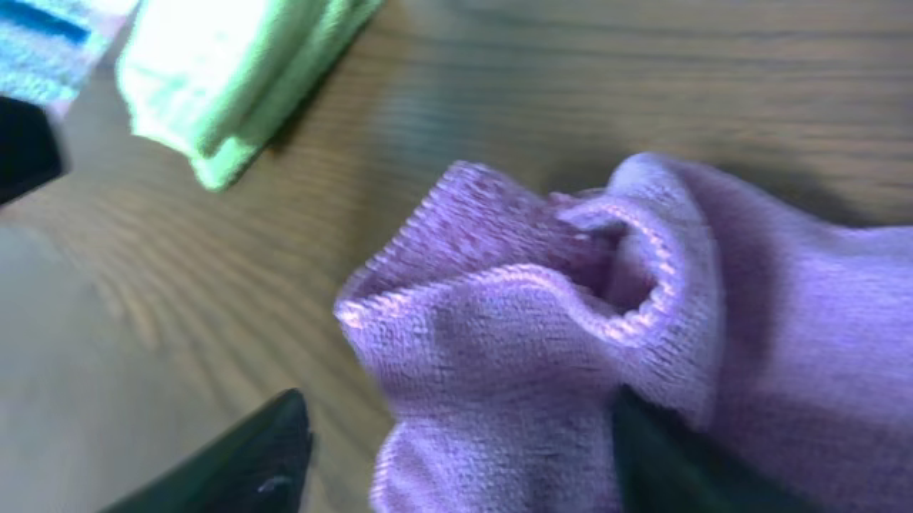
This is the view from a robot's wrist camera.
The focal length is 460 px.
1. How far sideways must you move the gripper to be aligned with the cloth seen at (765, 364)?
Right: 7.0 centimeters
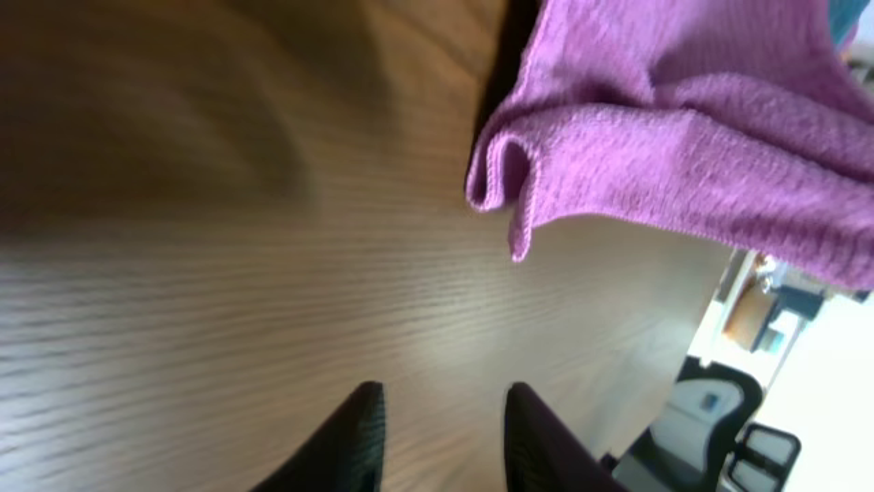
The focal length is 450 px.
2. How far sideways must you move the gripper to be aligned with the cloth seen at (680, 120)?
Right: 12.0 centimeters
